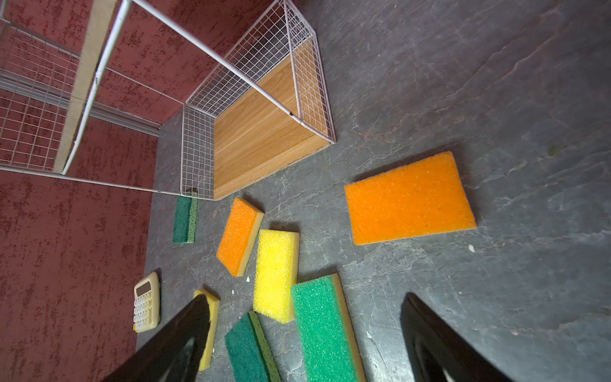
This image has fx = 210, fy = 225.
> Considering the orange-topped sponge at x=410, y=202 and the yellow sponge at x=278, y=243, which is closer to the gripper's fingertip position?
orange-topped sponge
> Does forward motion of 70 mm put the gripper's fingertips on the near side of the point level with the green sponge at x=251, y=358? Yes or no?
Yes.
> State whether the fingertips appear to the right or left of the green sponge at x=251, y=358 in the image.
right
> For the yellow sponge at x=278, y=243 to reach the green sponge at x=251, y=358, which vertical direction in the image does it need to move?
down
